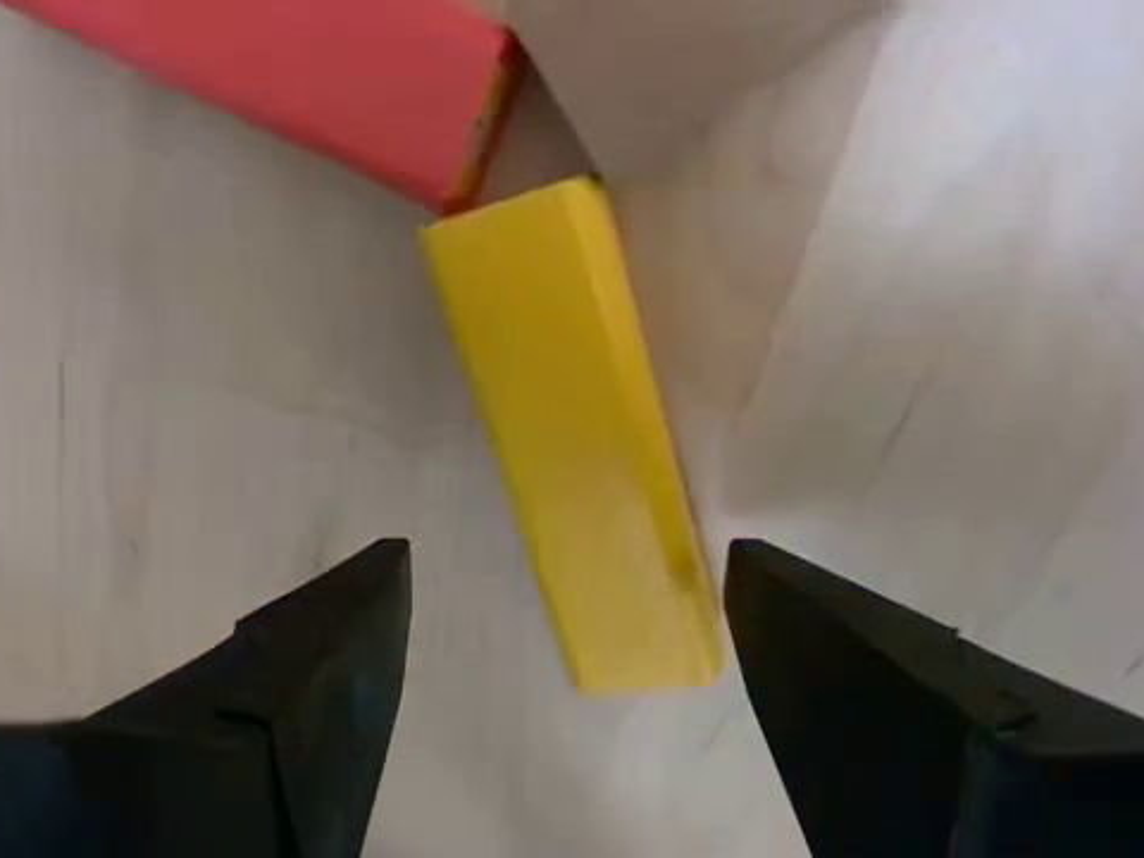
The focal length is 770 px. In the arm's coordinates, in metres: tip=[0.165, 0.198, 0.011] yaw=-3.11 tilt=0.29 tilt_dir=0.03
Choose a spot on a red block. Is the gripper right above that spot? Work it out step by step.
Red block: pixel (289, 75)
Spot straight below the gripper: (579, 564)
Gap right in the picture ≈ -0.040 m
Gap up in the picture ≈ 0.064 m
Picture right, in the arm's axes = (cos(yaw), sin(yaw)) = (cos(-3.11), sin(-3.11)) = (-1.000, -0.032)
Picture up, in the arm's axes = (-sin(yaw), cos(yaw)) = (0.032, -1.000)
Move = gap right · picture right + gap up · picture up = -0.040 · (-1.000, -0.032) + 0.064 · (0.032, -1.000) = (0.042, -0.063) m
New position = tip + move = (0.165, 0.198) + (0.042, -0.063) = (0.207, 0.135) m
Distance to move = √(0.042² + (-0.063)²) = 0.076 m
Lined up (within 0.02 m)? 0.076 ≥ 0.02, so no
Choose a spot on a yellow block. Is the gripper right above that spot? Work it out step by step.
Yellow block: pixel (573, 430)
Spot straight below the gripper: (579, 564)
Gap right in the picture ≈ -0.002 m
Gap up in the picture ≈ 0.020 m
Picture right, in the arm's axes = (cos(yaw), sin(yaw)) = (cos(-3.11), sin(-3.11)) = (-1.000, -0.032)
Picture up, in the arm's axes = (-sin(yaw), cos(yaw)) = (0.032, -1.000)
Move = gap right · picture right + gap up · picture up = -0.002 · (-1.000, -0.032) + 0.020 · (0.032, -1.000) = (0.003, -0.020) m
New position = tip + move = (0.165, 0.198) + (0.003, -0.020) = (0.168, 0.178) m
Distance to move = √(0.003² + (-0.020)²) = 0.02022 m
Lined up (within 0.02 m)? 0.02022 ≥ 0.02, so no
